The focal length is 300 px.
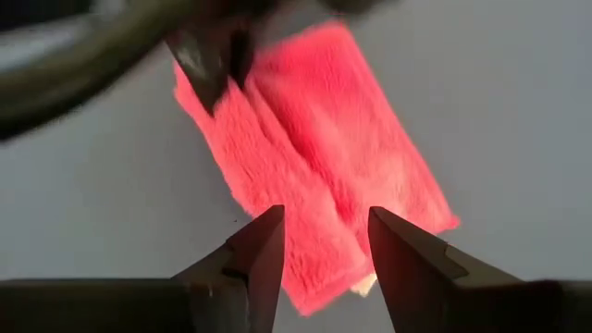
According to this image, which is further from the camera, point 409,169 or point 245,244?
point 409,169

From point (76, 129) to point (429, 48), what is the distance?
0.28m

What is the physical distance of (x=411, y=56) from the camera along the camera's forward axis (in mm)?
242

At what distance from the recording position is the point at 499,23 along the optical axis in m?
0.25

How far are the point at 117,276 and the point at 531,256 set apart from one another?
279mm

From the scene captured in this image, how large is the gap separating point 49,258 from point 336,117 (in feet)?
0.70

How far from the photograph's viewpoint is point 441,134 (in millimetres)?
226

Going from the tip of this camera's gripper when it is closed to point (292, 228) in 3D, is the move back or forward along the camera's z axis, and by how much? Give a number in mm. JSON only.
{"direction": "forward", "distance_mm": 76}

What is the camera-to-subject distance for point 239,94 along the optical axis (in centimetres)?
20.0

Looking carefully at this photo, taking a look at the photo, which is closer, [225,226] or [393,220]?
[393,220]

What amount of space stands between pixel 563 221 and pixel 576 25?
0.17 meters

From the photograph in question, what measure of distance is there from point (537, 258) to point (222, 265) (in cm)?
23.2

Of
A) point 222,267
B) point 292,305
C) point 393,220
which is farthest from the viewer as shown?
point 292,305

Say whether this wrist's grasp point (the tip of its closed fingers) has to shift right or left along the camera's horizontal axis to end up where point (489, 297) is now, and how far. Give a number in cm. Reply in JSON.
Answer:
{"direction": "right", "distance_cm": 2.0}

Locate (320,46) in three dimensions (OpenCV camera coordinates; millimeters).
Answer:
(16, -86, 212)

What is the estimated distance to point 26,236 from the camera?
19.9cm

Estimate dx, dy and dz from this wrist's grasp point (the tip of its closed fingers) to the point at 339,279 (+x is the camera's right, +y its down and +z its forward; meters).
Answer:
(0.014, 0.049, 0.070)

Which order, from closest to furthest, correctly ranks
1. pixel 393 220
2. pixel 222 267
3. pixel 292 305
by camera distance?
pixel 222 267
pixel 393 220
pixel 292 305

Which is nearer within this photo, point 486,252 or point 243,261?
point 243,261

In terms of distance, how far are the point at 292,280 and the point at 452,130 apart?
0.16 meters

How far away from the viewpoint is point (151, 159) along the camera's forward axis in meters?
0.21

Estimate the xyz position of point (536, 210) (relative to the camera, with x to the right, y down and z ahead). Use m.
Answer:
(0.171, 0.031, 0.212)

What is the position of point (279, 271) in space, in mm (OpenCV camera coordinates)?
(-6, 32, 92)

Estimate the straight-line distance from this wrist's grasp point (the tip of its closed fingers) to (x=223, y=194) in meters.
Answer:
0.12

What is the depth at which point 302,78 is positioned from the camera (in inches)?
8.24

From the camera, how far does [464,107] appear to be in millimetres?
232

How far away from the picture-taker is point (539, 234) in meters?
0.21
